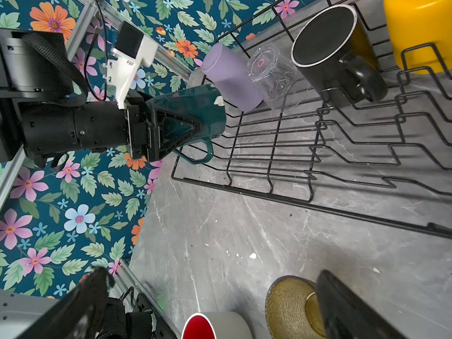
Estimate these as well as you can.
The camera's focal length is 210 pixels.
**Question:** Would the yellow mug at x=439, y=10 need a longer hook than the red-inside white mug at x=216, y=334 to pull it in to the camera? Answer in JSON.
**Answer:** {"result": "no"}

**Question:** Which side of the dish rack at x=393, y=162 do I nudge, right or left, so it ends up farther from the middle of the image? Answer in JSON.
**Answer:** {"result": "left"}

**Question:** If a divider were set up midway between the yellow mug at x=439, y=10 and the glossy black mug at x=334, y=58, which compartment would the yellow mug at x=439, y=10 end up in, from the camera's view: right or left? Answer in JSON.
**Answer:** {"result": "right"}

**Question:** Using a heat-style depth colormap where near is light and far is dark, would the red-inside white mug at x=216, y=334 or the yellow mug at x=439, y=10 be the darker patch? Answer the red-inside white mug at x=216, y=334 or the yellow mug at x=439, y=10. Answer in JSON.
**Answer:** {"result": "the red-inside white mug"}

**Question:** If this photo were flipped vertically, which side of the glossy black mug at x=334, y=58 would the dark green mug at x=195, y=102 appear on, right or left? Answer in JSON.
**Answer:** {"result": "left"}

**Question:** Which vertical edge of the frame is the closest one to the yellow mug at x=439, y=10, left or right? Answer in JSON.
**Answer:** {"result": "right"}

